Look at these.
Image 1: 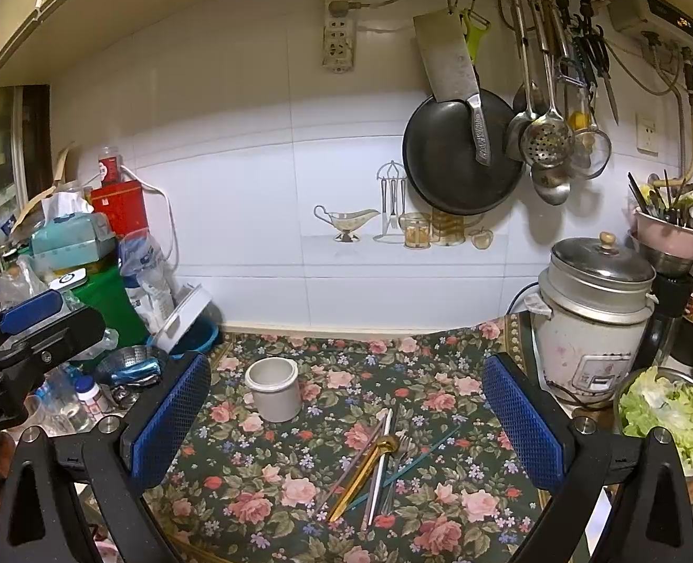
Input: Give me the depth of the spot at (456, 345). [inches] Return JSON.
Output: {"value_in": 26.0}
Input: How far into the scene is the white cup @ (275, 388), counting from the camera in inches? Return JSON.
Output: {"value_in": 19.6}
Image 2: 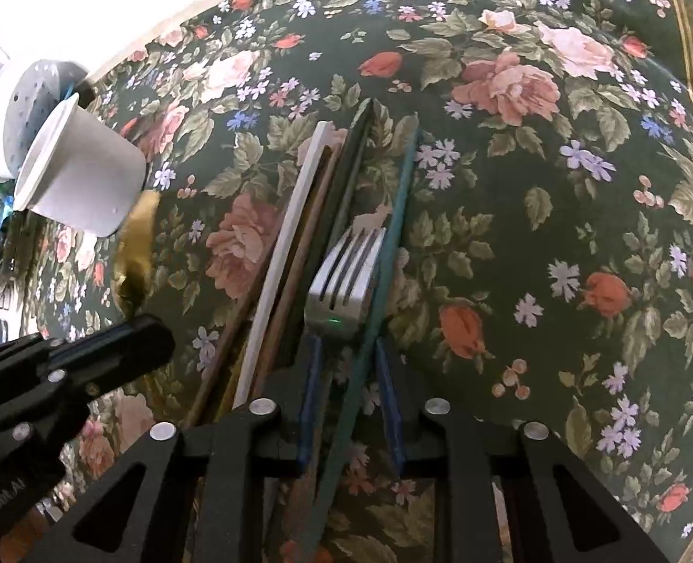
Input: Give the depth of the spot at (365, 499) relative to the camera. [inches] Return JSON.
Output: {"value_in": 4.6}
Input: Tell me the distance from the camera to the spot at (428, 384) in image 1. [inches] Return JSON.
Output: {"value_in": 24.2}
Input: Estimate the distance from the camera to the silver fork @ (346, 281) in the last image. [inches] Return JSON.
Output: {"value_in": 4.9}
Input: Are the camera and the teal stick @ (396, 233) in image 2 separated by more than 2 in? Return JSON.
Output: {"value": true}
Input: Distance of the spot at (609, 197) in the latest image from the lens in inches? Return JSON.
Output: {"value_in": 4.1}
